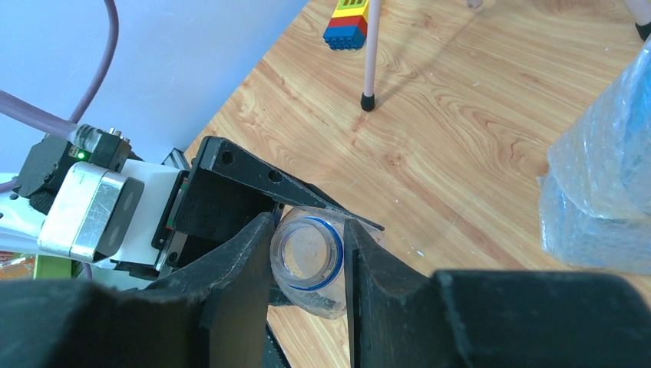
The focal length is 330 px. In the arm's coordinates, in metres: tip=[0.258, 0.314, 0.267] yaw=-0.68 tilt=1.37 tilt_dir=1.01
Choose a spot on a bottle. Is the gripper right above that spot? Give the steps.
Bottle: at (305, 251)
Spot straight below the gripper: (309, 221)
Gap right in the image: about 0.003 m
Gap up in the image: about -0.015 m
Image right, in the arm's axes = (cos(yaw), sin(yaw)) = (cos(-0.68), sin(-0.68)) = (0.778, -0.629)
Image up, in the arm's axes = (-sin(yaw), cos(yaw)) = (0.629, 0.778)
Move = gap right * image right + gap up * image up = 0.003 * (0.778, -0.629) + (-0.015) * (0.629, 0.778) = (-0.007, -0.014) m
Goal = tip + move = (0.258, 0.314) + (-0.007, -0.014) = (0.251, 0.300) m
Length of the move = sqrt((-0.007)^2 + (-0.014)^2) = 0.016 m
Lined up (within 0.02 m)? 0.016 < 0.02, so yes
